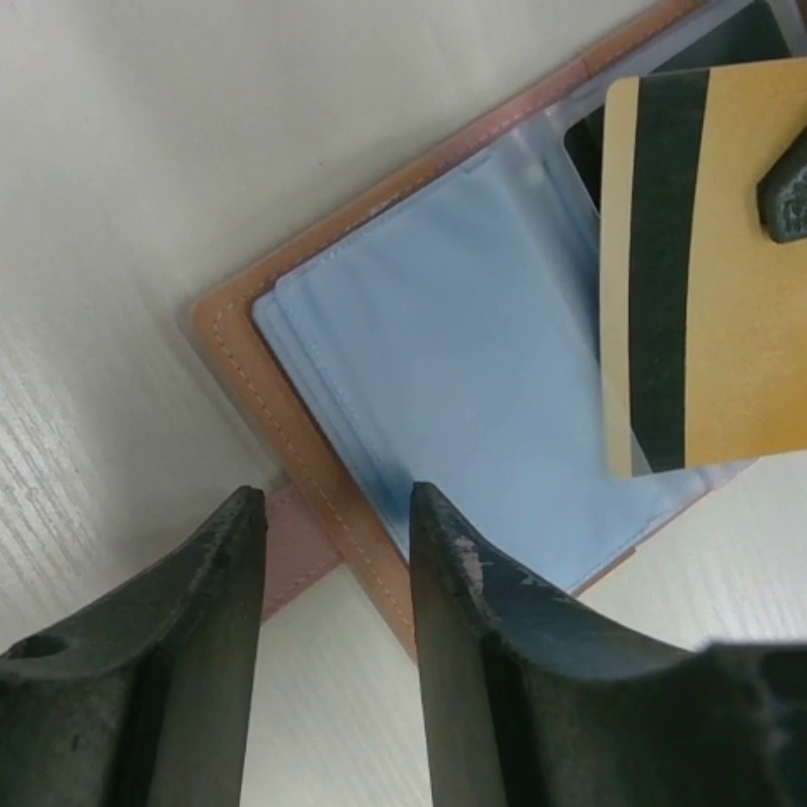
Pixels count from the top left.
Does the gold credit card have to be shifted right or left in the frame to come in line with the gripper?
Left
Would a straight approach by the gripper come within 4 centimetres of the wallet? True or false?
True
Is advancing the gripper 1.2 centimetres too little to take its fingertips up to the wallet? True or false?
True
